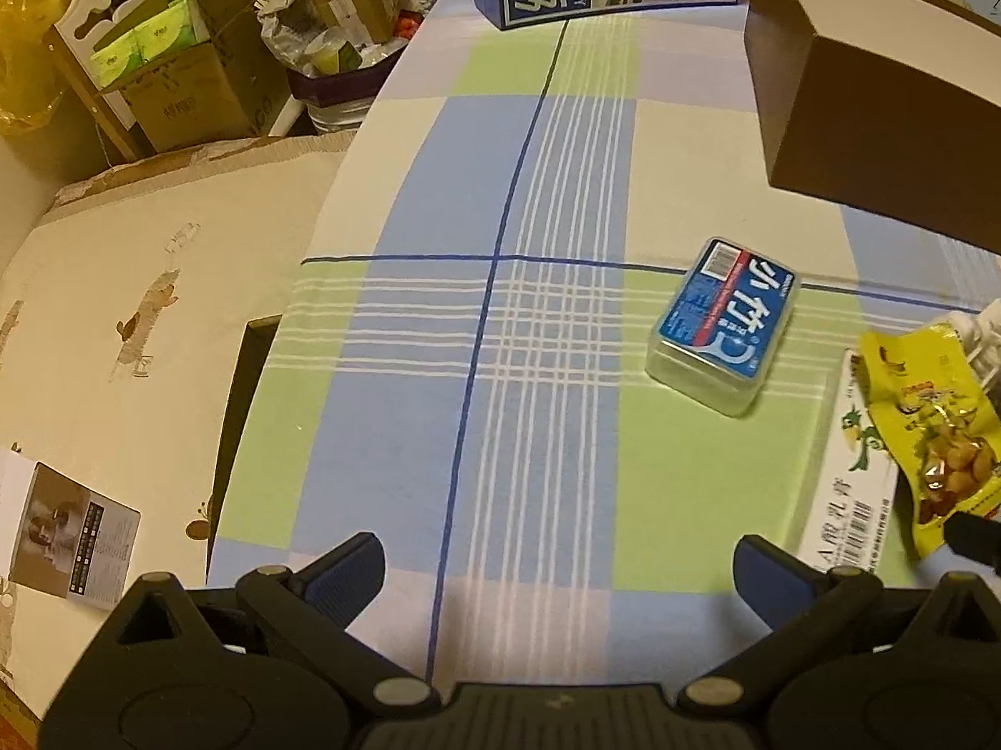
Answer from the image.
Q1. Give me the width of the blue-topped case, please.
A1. 5.4 cm

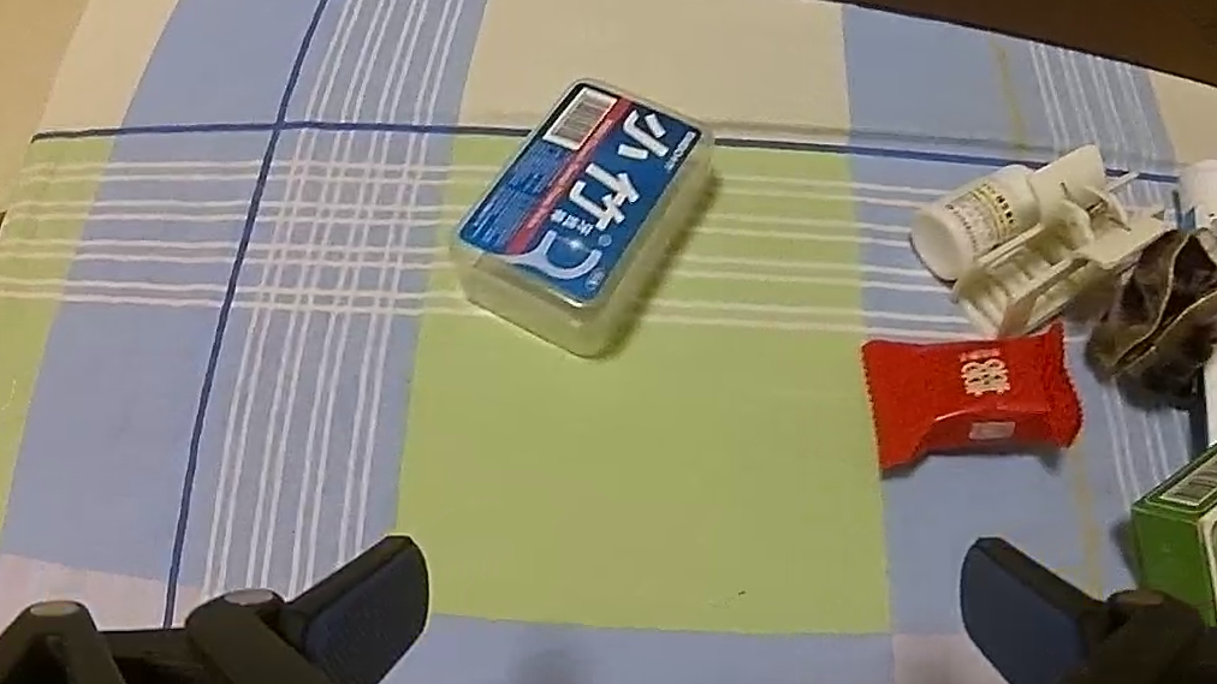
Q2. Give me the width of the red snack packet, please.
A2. 3.6 cm

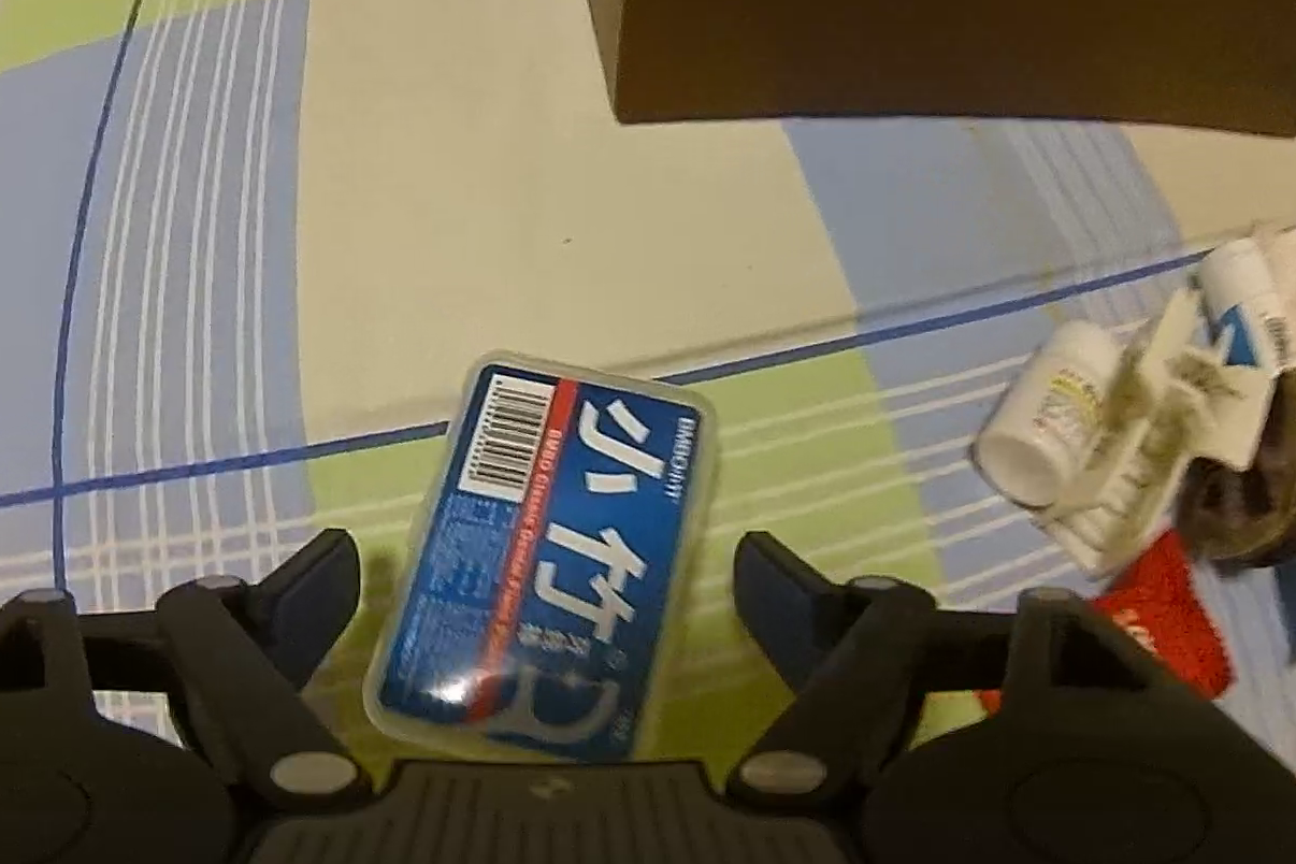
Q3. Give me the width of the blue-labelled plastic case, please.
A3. 5.0 cm

